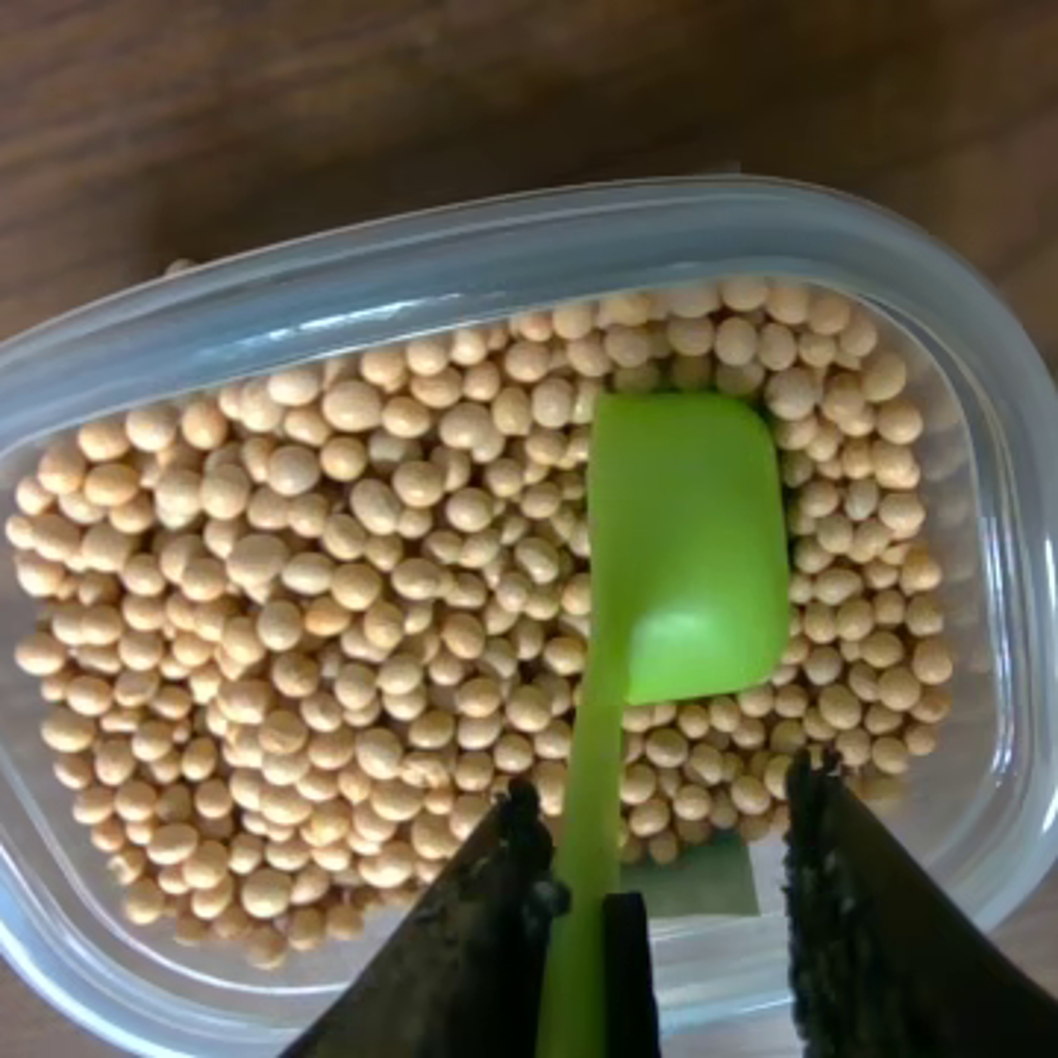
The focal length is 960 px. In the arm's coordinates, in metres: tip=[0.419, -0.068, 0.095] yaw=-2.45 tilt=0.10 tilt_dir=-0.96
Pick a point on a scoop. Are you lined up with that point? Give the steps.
Scoop: pixel (689, 562)
Spot straight below the gripper: (635, 874)
Offset right in the image ~ 0.007 m
Offset up in the image ~ 0.018 m
Image right, in the arm's axes = (cos(yaw), sin(yaw)) = (cos(-2.45), sin(-2.45)) = (-0.770, -0.638)
Image up, in the arm's axes = (-sin(yaw), cos(yaw)) = (0.638, -0.770)
Move = offset right * image right + offset up * image up = 0.007 * (-0.770, -0.638) + 0.018 * (0.638, -0.770) = (0.006, -0.018) m
New position = tip + move = (0.419, -0.068) + (0.006, -0.018) = (0.425, -0.086) m
Distance to move = sqrt(0.006**2 + (-0.018)**2) = 0.019 m
Lined up (within 0.02 m)? 0.019 < 0.02, so yes
